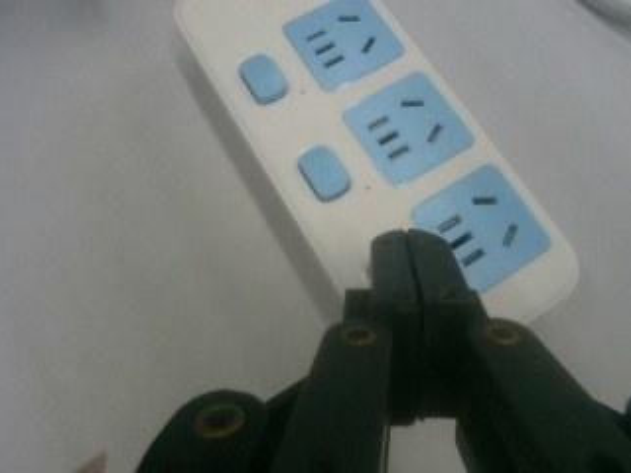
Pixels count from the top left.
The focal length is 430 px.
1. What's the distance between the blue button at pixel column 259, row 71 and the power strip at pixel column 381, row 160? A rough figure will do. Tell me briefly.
Looks like 2 inches.
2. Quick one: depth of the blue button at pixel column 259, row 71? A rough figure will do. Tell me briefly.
Looks like 6 inches.
